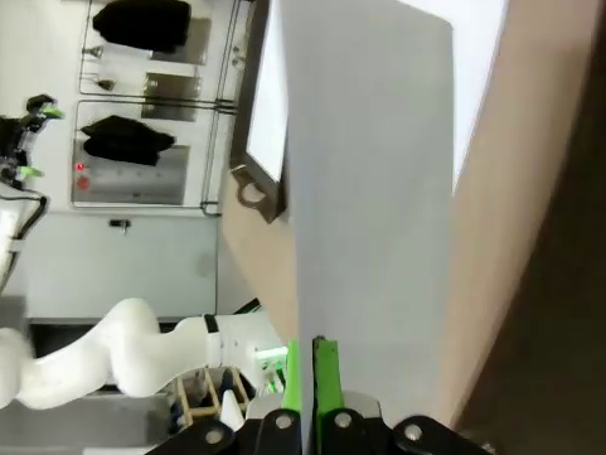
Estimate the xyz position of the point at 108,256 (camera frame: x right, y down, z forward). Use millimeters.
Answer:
(-2072, 306, 4554)

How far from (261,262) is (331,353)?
2.174 feet

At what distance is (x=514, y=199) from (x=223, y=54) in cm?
430.3

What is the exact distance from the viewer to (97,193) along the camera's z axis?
14.213 feet

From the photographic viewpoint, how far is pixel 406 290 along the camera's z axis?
171 millimetres

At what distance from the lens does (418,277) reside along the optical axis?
0.17 m

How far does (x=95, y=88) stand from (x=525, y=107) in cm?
430.4

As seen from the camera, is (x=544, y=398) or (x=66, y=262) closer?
(x=544, y=398)

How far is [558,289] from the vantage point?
9.87 inches

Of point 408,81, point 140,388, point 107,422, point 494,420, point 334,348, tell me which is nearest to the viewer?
point 334,348

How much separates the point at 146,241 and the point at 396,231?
15.756 feet

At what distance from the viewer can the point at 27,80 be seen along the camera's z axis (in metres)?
3.56

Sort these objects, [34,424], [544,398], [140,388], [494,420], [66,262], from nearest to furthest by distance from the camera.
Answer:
[544,398], [494,420], [140,388], [34,424], [66,262]

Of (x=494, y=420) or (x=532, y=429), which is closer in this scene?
(x=532, y=429)

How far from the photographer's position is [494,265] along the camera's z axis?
1.020 ft

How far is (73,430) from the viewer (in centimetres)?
372.9

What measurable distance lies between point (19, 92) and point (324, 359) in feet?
14.97

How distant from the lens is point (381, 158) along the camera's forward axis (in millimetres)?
149

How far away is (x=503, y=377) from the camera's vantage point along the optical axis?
0.28 m

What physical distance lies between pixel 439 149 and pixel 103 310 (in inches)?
204.53

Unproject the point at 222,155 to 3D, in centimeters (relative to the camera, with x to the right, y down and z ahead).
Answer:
(-84.0, -74.7, 465.1)

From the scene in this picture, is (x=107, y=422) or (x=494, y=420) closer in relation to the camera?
(x=494, y=420)

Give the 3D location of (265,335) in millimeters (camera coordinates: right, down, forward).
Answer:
(-81, 232, 955)
